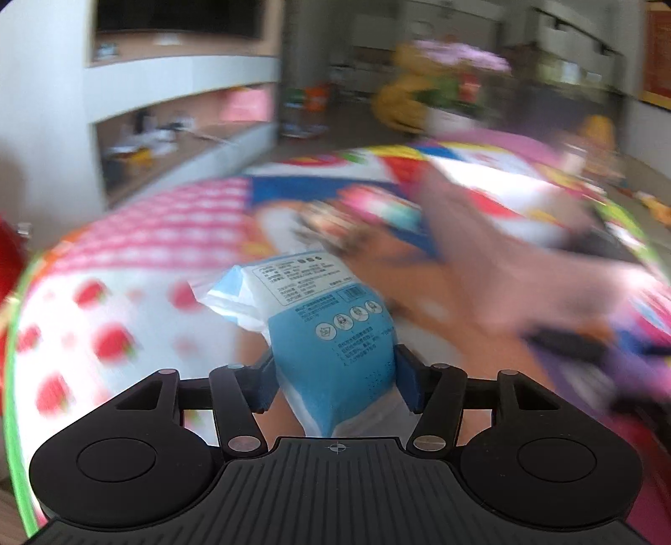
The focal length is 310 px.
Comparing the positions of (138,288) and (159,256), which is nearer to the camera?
(138,288)

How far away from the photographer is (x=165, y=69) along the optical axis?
93.9 cm

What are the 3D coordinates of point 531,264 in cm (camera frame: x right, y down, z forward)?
(12.8, -0.8, 17.8)

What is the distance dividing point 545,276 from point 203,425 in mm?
230

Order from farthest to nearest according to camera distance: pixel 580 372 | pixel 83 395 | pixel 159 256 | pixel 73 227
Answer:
pixel 73 227 > pixel 159 256 > pixel 580 372 > pixel 83 395

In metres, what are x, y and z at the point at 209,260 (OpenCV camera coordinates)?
(-0.104, -0.013, 0.242)

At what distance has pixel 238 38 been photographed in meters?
1.530

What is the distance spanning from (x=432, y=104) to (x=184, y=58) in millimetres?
1114

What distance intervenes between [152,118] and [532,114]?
8.152ft

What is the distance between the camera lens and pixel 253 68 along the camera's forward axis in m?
1.641

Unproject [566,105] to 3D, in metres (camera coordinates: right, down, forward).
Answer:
(1.686, -1.257, 1.576)

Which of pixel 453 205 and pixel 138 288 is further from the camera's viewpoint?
pixel 453 205

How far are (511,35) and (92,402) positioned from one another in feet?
17.414

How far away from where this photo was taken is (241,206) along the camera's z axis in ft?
1.040

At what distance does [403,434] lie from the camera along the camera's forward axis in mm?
145

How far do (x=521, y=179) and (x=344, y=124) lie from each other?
10.615 ft

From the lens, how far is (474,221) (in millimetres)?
214

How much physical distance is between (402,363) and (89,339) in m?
0.193

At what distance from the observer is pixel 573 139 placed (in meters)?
1.531

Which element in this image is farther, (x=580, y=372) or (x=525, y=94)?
(x=525, y=94)

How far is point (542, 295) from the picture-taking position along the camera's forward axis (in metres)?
0.193

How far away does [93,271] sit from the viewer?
204 millimetres

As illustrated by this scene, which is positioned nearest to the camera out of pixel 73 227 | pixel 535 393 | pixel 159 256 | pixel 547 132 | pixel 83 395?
pixel 535 393
